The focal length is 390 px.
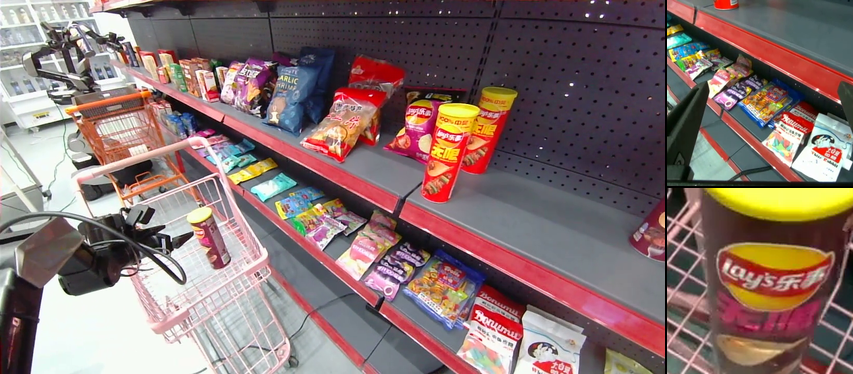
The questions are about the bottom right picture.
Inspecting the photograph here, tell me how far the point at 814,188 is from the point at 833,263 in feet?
0.142

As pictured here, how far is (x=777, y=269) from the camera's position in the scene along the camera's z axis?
0.529 ft

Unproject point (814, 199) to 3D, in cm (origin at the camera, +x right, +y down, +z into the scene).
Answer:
(1.7, -2.6, 13.6)

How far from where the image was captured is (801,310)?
7.57 inches

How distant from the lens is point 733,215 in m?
0.142

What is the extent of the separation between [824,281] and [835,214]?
46 mm

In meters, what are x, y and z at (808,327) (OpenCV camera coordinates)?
(0.025, 0.025, 0.215)

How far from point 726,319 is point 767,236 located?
7.5 cm

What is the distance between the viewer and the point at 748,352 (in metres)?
0.230

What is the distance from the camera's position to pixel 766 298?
0.180 metres

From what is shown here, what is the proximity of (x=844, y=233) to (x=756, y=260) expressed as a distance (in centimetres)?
3.4

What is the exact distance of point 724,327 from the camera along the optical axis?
0.712 feet

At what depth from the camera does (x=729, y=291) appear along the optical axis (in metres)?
0.185

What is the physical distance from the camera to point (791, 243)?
0.148 m

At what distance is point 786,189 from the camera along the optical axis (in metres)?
0.137

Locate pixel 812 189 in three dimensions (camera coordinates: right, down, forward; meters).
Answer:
(0.016, -0.030, 0.138)

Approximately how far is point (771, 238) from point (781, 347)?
3.74 inches
